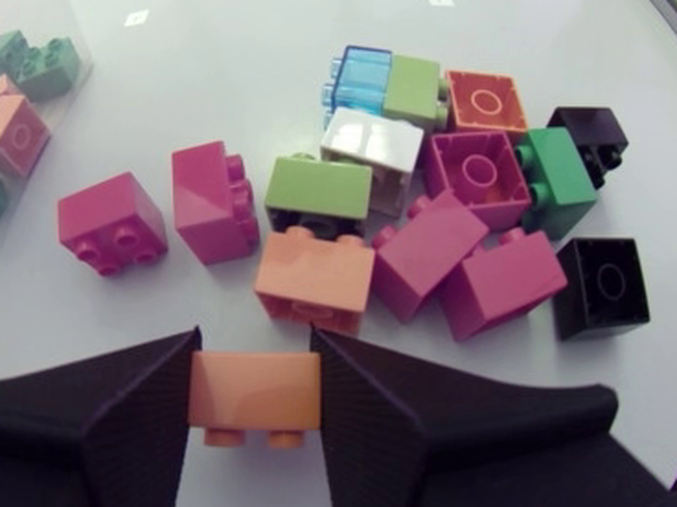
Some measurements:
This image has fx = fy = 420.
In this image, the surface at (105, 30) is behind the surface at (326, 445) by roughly 12.7 centimeters.
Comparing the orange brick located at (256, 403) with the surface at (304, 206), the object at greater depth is the surface at (304, 206).
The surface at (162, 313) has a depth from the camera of 14.2 centimeters.
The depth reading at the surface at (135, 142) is 17.5 centimeters.
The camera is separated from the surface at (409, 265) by 11.7 centimeters.
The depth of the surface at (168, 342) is 8.2 centimeters.
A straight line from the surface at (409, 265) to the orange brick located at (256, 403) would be 5.6 centimeters long.
